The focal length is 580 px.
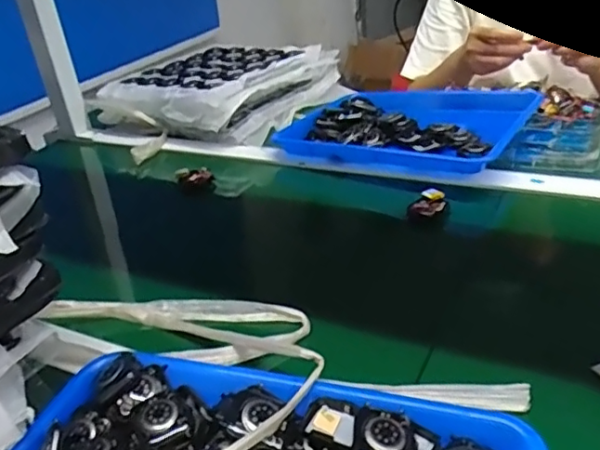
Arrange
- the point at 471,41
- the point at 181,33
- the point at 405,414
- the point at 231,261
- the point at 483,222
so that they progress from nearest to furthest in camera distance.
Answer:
1. the point at 405,414
2. the point at 483,222
3. the point at 471,41
4. the point at 181,33
5. the point at 231,261

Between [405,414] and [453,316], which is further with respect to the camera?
[453,316]

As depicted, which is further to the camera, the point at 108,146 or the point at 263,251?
the point at 263,251

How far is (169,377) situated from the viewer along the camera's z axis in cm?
42.4

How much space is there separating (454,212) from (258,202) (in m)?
1.39

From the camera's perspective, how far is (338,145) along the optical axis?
0.79 m

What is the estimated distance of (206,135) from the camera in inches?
35.70

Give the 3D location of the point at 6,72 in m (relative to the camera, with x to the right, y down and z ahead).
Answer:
(-0.617, -0.320, 1.227)

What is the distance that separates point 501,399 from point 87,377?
0.30 metres

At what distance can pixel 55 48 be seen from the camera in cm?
89.4

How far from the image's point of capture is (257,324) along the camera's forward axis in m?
0.52

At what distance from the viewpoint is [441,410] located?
1.214 ft

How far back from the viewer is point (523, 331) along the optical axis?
44.56 inches

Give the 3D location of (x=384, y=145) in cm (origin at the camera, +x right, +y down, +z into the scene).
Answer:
(11.3, -10.6, 77.6)

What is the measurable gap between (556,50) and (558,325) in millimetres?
526

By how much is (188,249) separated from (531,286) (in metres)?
0.74

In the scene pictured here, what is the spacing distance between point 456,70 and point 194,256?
0.76 meters

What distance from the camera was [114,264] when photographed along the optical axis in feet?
3.31

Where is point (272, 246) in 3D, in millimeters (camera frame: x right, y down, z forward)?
(-104, 83, 2220)

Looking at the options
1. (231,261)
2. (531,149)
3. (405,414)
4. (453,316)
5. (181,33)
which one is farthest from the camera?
(231,261)

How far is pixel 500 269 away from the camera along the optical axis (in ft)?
3.75

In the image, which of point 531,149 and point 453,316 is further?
point 453,316

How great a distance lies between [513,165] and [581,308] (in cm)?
46.0
